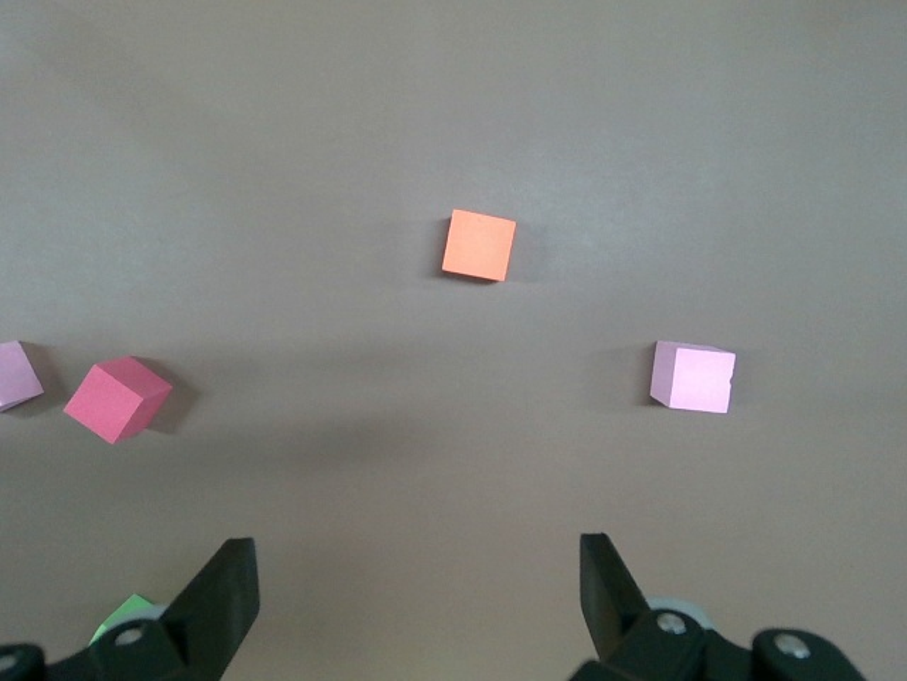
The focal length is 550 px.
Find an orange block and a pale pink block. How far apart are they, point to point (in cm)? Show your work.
Orange block: pixel (479, 240), depth ≈ 53.4 cm
Pale pink block: pixel (20, 383), depth ≈ 57.6 cm
Gap across the image ≈ 50.6 cm
Depth gap = 57.6 - 53.4 = 4.2 cm
Straight-line distance = √(gap across the image² + depth gap²) = √(50.6² + 4.2²) = 50.8 cm
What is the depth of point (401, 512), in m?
0.630
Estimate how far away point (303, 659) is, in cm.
65.4
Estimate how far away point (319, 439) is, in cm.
61.9
